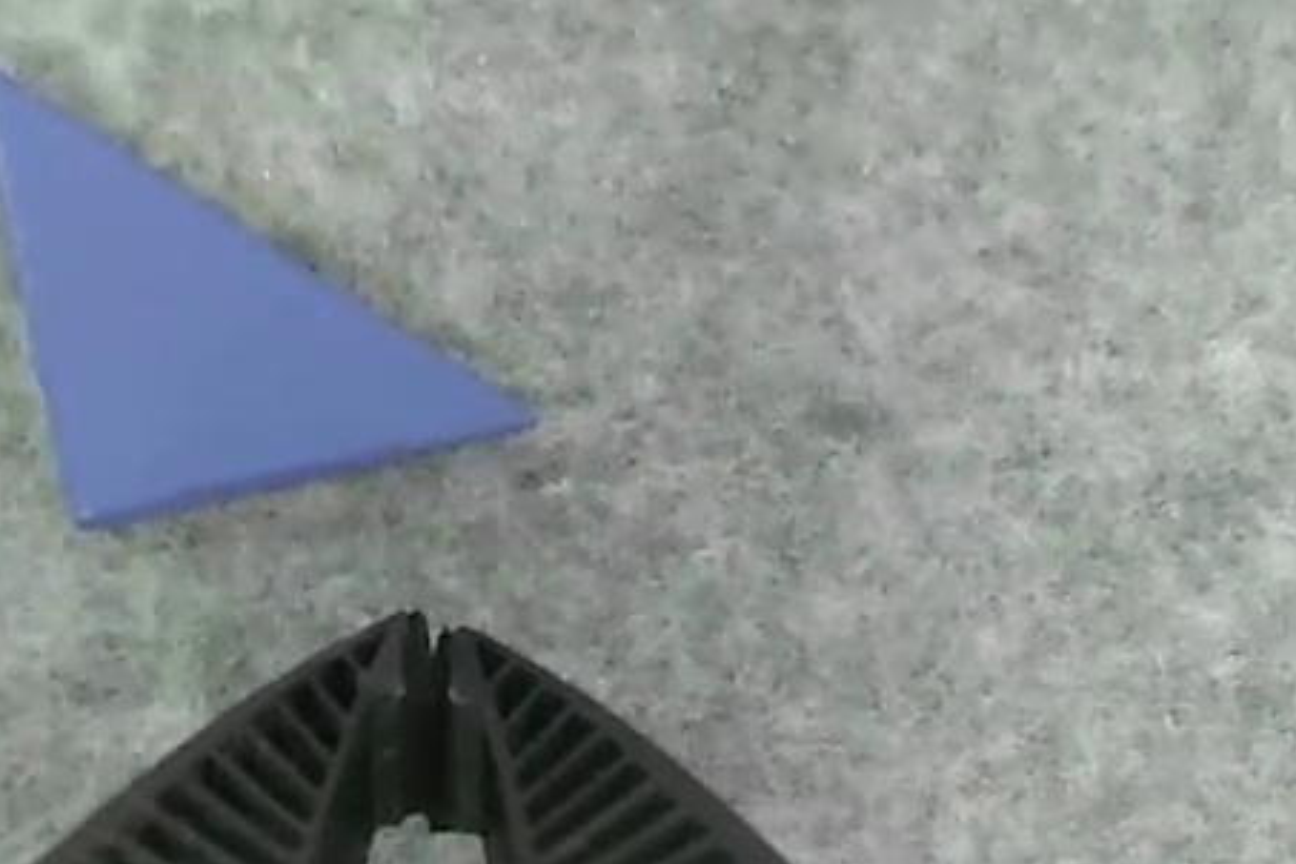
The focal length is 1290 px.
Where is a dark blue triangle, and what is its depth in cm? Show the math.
Pixel: (198, 356)
Endpoints: (76, 520), (258, 233)
Span in the image = sqrt((258 - 76)^2 + (520 - 233)^2) = 340 px
Actual span: about 3.3 cm
Depth = focal length * actual span / span in the image = 1290 * 3.3 / 340 = 12.5 cm
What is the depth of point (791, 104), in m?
0.152
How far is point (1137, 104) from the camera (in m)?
0.160
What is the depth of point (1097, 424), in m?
0.155
